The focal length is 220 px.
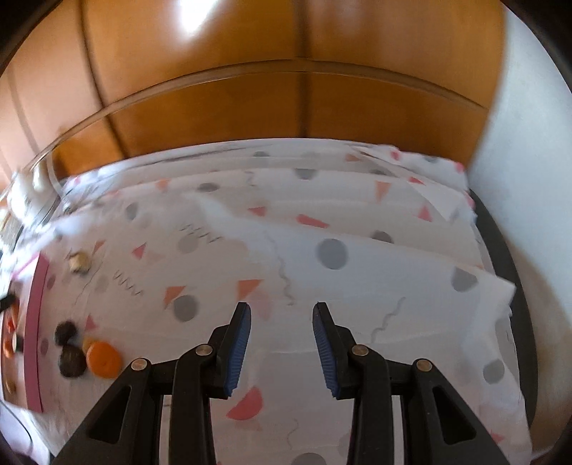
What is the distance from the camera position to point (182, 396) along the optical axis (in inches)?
1.99

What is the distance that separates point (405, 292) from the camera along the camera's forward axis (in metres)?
0.183

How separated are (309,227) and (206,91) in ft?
0.946

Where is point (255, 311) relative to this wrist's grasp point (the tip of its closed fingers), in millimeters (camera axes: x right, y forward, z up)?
(-26, 77, -24)

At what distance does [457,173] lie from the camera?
23.2cm

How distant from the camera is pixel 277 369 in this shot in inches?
6.84

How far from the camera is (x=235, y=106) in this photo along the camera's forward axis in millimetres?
306

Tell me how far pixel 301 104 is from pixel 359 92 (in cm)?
9.7

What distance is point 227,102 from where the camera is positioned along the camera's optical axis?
299mm

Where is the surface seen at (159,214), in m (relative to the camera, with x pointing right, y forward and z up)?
(-0.182, 0.291, 0.052)

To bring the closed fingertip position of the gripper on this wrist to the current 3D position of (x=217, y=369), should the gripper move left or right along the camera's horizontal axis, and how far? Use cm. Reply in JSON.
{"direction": "left", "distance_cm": 2.4}

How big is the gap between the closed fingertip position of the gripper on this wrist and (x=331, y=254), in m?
0.097

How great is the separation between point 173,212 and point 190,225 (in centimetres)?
4.1

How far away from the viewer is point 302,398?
0.157 metres

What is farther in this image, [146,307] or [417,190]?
[417,190]

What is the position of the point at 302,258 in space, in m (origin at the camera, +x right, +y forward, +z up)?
(0.022, 0.223, -0.009)

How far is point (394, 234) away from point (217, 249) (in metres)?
0.218

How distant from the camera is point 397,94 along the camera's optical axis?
10.17 inches

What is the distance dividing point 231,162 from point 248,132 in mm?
70

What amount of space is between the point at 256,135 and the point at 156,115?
0.200 m

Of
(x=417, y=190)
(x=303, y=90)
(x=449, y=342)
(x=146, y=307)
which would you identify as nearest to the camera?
(x=449, y=342)

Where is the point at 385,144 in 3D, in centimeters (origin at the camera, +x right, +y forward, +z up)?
(19.2, 33.8, 19.2)

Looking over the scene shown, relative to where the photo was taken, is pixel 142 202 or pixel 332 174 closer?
pixel 332 174

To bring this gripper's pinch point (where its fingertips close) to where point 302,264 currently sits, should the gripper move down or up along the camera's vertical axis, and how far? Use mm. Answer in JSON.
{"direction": "up", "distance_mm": 22}

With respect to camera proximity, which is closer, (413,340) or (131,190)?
(413,340)

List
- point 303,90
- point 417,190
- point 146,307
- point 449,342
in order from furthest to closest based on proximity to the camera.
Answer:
point 303,90 → point 417,190 → point 146,307 → point 449,342

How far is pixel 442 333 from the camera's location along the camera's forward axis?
169 millimetres
